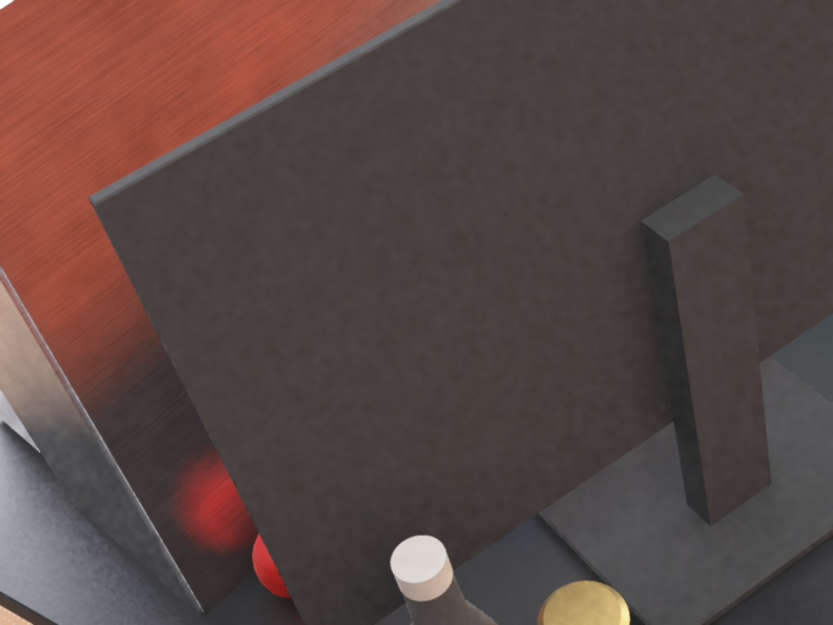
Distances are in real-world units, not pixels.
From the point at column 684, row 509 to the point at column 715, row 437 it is ninety millimetres.
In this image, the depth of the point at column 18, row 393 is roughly one thousand twenty-one millimetres.
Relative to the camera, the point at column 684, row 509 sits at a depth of one thousand thirteen millimetres.
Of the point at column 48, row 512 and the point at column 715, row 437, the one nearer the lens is the point at column 715, row 437.
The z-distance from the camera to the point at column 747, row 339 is nine hundred five millimetres.
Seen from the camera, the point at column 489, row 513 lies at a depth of nine hundred one millimetres.
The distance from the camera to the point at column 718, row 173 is eight hundred forty-eight millimetres.
